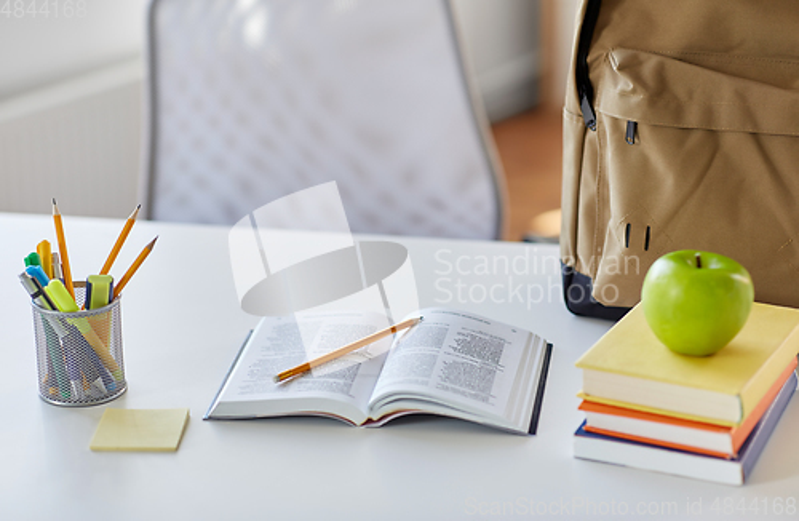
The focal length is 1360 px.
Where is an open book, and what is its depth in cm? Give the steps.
Position in the image: (390, 369)
Edge pixels: (227, 376), (547, 366)
Size in pixels = √((547 − 227)² + (376 − 366)²) = 320 px
Real size ≈ 25.9 cm
Distance = focal length × real size / size in pixels = 1360 × 25.9 / 320 = 110.1 cm
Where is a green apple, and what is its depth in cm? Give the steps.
Position in the image: (697, 301)
Edge pixels: (641, 301), (753, 299)
Size in pixels = √((753 − 641)² + (301 − 299)²) = 112 px
Real size ≈ 8.2 cm
Distance = focal length × real size / size in pixels = 1360 × 8.2 / 112 = 99.6 cm
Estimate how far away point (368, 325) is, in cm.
118.5
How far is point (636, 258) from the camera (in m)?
1.166
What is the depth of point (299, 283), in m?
1.348
